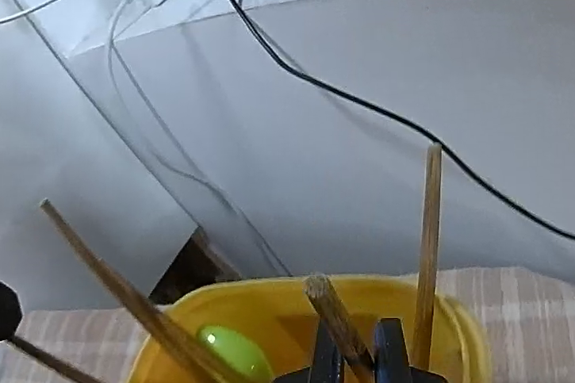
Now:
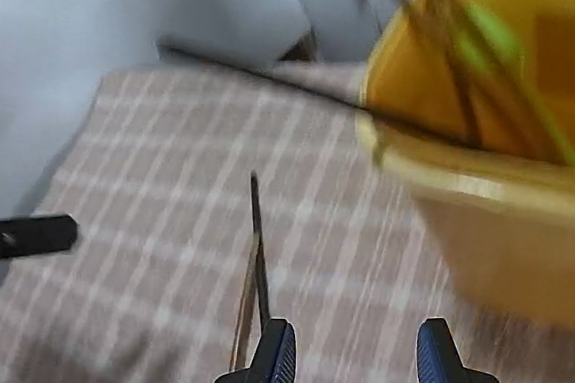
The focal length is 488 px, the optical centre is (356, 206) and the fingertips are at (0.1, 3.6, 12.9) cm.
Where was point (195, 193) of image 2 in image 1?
out of view
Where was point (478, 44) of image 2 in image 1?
[220, 364]
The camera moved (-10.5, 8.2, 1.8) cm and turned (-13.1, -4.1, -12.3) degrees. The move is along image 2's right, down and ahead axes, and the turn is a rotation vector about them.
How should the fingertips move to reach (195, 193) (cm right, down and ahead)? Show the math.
Same point in image 1: out of view, so can't triangulate
Estimated depth ≈ 36.3 cm
Right of the camera ≈ -12.4 cm
Down from the camera ≈ -1.0 cm
Offset = (right, down, depth) − fingertips = (-12.4, -1.0, 36.3) − (0.1, 3.6, 12.9) = (-12.5, -4.6, 23.4) cm
If I closed now, would that point be between the fingertips? no
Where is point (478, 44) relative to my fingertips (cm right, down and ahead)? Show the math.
Same point in image 1: (220, 364)
Lens distortion: too large to triangulate
Estimated depth ≈ 19.5 cm
Right of the camera ≈ 5.2 cm
Down from the camera ≈ -6.9 cm
Offset = (right, down, depth) − fingertips = (5.2, -6.9, 19.5) − (0.1, 3.6, 12.9) = (5.1, -10.5, 6.6) cm
If I closed now, would that point be between the fingertips? no
